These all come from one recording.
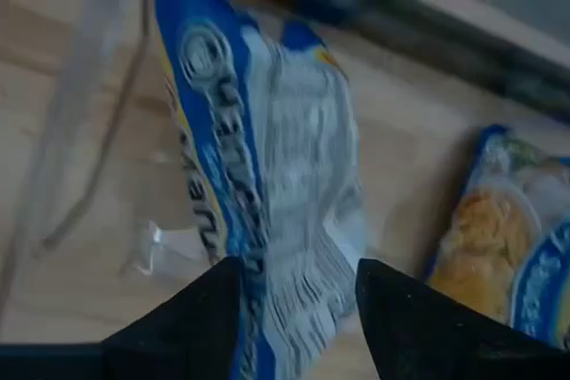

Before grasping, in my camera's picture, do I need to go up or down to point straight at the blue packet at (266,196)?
up
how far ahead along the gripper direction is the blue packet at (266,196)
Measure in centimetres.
1.3
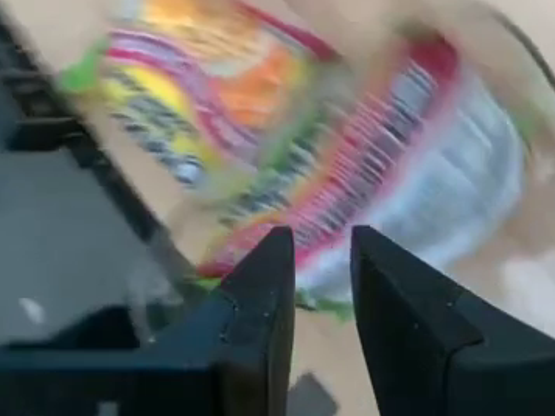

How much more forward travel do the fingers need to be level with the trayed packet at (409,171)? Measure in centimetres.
6.1
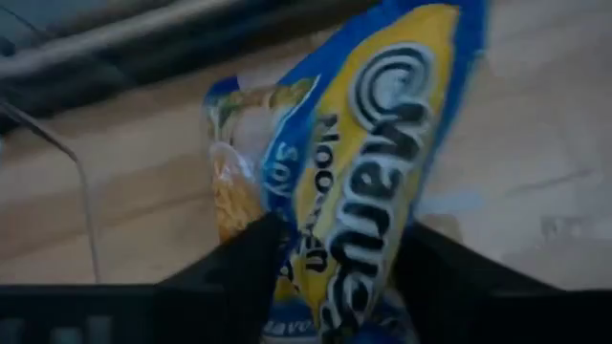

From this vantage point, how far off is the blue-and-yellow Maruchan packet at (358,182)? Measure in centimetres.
7.9
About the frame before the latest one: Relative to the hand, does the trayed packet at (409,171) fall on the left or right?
right
